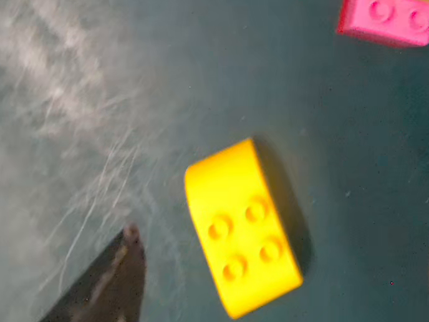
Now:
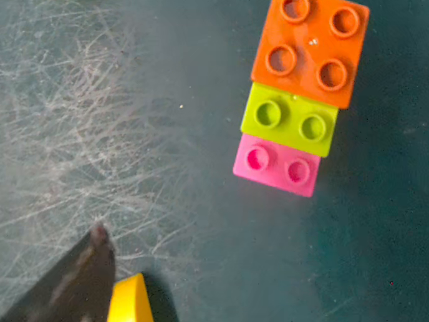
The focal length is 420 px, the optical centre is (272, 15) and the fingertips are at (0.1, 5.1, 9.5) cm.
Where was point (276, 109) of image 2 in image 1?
out of view
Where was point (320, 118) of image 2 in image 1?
out of view
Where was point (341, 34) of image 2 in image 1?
out of view
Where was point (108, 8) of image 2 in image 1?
out of view
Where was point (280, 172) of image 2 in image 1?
[401, 21]
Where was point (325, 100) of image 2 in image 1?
out of view
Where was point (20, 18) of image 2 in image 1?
out of view
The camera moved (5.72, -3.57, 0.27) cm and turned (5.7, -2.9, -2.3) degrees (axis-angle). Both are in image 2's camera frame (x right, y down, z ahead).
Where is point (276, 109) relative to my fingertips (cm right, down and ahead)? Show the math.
In image 1: out of view, so can't triangulate
Depth by eye ≈ 14.2 cm
Right of the camera ≈ 0.1 cm
Down from the camera ≈ 3.0 cm
Offset = (right, down, depth) − fingertips = (0.1, 3.0, 14.2) − (0.1, 5.1, 9.5) = (0.0, -2.1, 4.7) cm
Between the fingers? no
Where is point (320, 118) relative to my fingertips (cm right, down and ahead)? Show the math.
In image 1: out of view, so can't triangulate
Depth by eye ≈ 14.1 cm
Right of the camera ≈ 1.6 cm
Down from the camera ≈ 3.2 cm
Offset = (right, down, depth) − fingertips = (1.6, 3.2, 14.1) − (0.1, 5.1, 9.5) = (1.5, -1.9, 4.6) cm
Between the fingers? no
